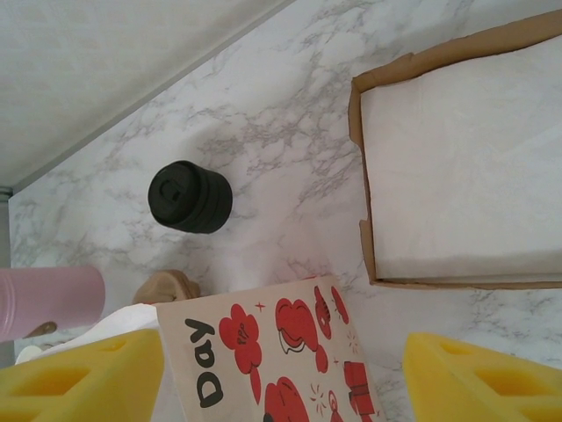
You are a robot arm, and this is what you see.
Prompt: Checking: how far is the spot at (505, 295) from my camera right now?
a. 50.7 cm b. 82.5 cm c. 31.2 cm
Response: c.

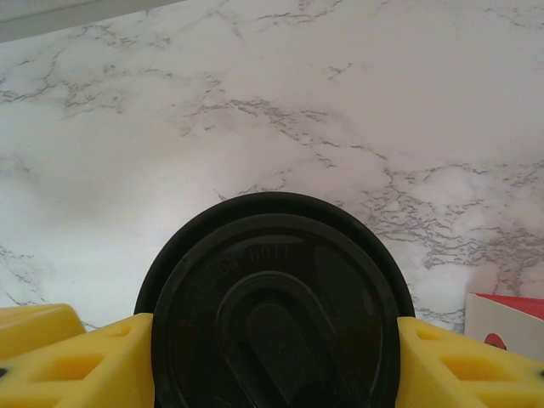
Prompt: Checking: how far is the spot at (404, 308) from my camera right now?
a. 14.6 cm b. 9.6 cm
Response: b.

